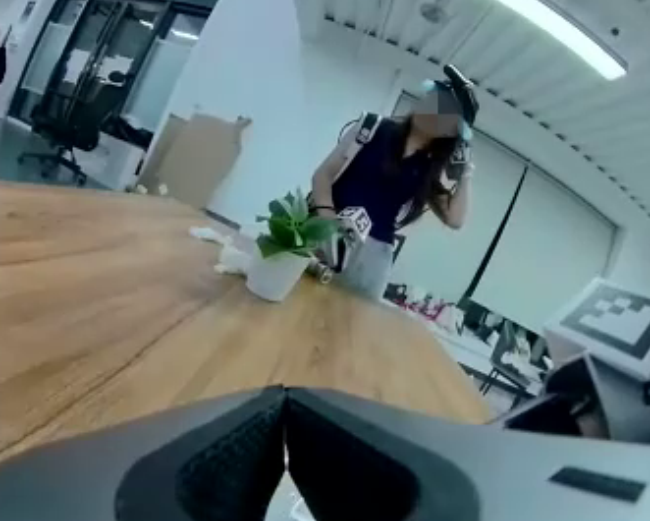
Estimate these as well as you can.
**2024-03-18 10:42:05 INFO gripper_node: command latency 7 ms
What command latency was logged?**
7 ms

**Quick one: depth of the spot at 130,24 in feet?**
9.7 feet

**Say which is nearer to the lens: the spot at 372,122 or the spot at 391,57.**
The spot at 372,122

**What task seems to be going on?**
Handling items near a potted plant

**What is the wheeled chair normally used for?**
It is normally used for sitting at a desk.

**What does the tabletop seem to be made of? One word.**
Wood

